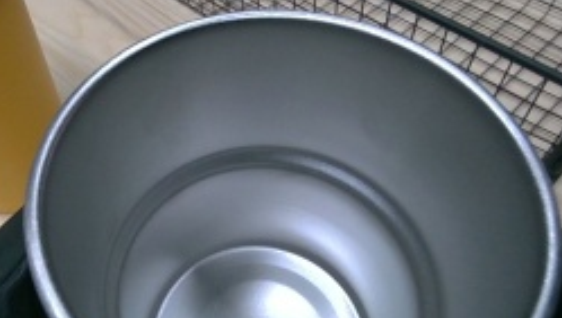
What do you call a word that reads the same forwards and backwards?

A palindrome

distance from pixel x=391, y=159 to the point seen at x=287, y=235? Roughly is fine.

38 mm.

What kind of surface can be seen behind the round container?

A light wood-grain surface

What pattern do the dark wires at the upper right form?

A criss-cross grid

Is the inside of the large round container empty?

Yes, the inside of the container looks empty.

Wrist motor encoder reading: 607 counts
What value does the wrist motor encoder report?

The wrist motor encoder reports 607 counts.

